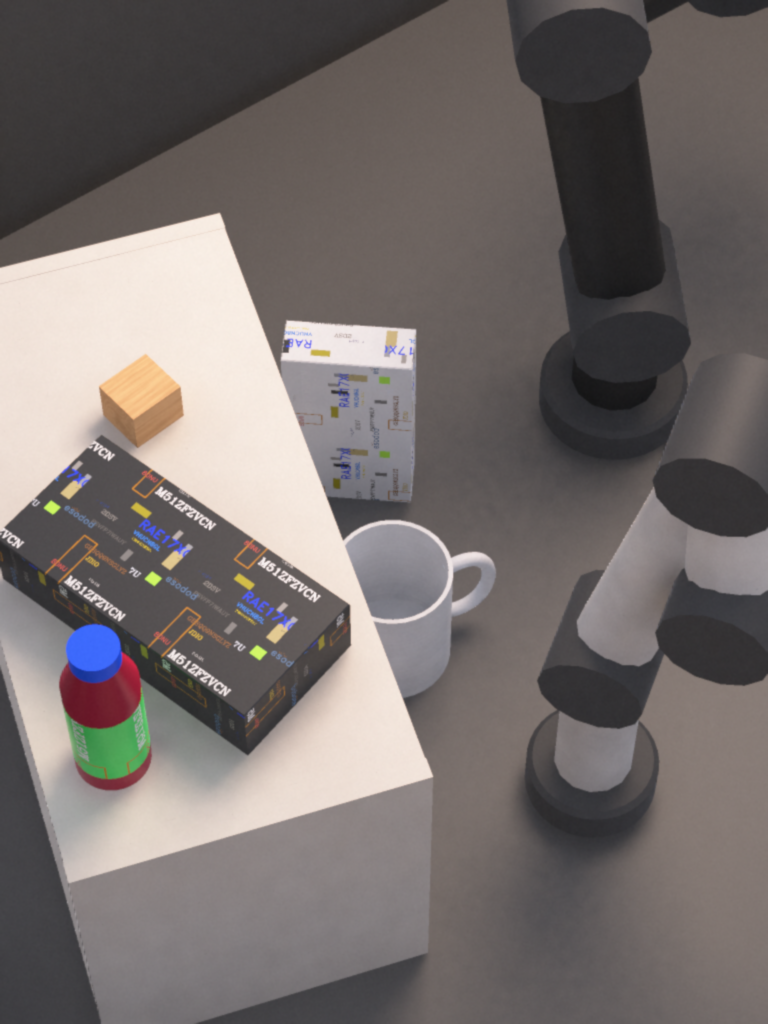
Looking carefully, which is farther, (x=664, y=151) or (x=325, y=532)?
(x=664, y=151)

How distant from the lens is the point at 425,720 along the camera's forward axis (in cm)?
185.6

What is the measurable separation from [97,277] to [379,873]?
0.445m

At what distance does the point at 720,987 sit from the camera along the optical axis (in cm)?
174.4

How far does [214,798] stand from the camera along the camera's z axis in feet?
5.054

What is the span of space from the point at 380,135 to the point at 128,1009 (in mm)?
809

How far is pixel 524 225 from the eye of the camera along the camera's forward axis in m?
2.106

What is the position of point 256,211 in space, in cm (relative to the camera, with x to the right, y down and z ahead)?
(-10.3, -24.3, 211.5)

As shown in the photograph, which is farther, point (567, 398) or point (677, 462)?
point (567, 398)

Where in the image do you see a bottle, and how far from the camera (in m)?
(104,710), 1.467 m

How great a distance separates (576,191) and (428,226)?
1.184 ft

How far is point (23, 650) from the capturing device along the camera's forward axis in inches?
62.85

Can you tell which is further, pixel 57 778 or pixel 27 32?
pixel 27 32

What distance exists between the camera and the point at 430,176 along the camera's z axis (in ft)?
7.005

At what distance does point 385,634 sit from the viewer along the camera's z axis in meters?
1.792

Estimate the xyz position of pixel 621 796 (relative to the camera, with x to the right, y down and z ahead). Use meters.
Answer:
(0.162, 0.194, 1.783)

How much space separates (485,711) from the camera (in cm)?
186.0

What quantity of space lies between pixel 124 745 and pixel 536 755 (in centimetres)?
39.2
